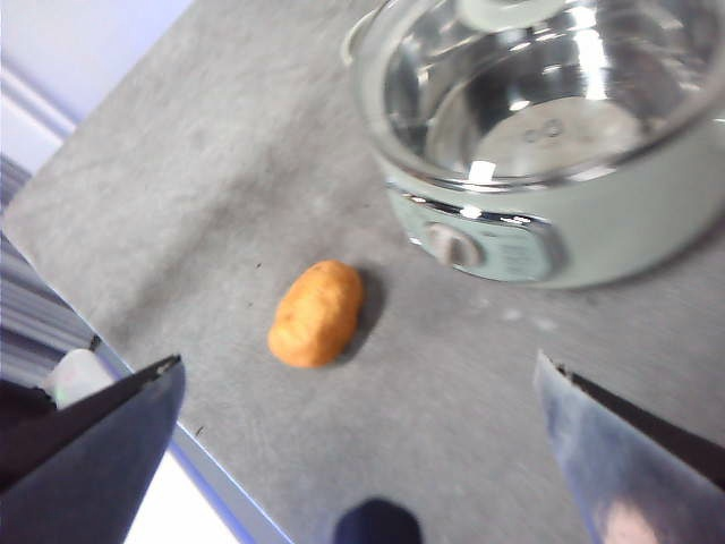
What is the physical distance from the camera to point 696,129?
24.5 centimetres

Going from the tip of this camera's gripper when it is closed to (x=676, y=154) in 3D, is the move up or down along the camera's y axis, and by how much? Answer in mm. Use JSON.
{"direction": "up", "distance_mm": 82}

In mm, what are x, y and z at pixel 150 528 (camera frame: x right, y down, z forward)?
(-177, 206, 409)

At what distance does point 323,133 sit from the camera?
1.819ft

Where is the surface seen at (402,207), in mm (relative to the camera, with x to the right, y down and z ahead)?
(21, -42, 340)

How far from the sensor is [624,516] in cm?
10.0

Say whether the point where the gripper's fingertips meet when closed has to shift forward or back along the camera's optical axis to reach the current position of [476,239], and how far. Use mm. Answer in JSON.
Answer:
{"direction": "forward", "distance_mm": 171}

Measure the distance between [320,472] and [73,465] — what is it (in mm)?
311

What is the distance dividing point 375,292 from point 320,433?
0.121 meters

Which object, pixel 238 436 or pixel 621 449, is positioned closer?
pixel 621 449

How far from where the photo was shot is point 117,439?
9.8cm

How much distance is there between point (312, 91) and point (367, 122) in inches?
11.27

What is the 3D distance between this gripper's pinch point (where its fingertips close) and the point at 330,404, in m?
0.278

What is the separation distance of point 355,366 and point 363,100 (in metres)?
0.201

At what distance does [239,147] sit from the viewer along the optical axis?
0.599 m

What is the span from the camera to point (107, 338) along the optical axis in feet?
1.741

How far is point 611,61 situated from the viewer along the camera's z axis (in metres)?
0.382

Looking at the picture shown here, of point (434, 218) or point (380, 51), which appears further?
point (380, 51)

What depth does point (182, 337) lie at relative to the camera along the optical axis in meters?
0.491

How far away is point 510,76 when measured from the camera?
1.380ft

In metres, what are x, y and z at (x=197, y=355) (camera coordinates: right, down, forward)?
(-0.161, 0.079, 0.473)

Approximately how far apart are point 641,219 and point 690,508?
23.3cm

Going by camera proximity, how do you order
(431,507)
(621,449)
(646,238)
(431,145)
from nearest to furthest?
1. (621,449)
2. (646,238)
3. (431,507)
4. (431,145)

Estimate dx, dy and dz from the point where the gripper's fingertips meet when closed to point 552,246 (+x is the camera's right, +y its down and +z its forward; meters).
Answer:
(0.103, -0.040, 0.159)

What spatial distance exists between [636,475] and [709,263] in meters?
0.301

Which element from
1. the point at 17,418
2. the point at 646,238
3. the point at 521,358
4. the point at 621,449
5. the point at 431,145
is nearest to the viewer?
the point at 621,449

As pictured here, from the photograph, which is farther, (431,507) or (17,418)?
(17,418)
